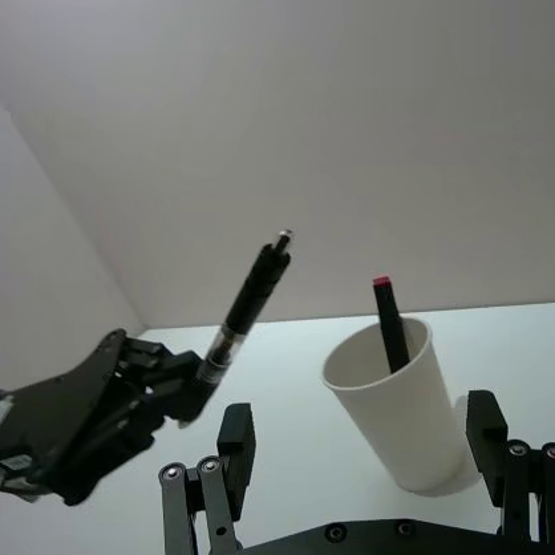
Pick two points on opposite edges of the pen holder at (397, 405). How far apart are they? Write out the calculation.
True size ≈ 14.3 cm
Opposite edges: (363, 328), (448, 493)
Size in pixels = √((448 − 363)² + (493 − 328)²) = 186 px
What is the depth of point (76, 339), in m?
0.896
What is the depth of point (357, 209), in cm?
63.4
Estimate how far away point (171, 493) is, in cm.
14.4
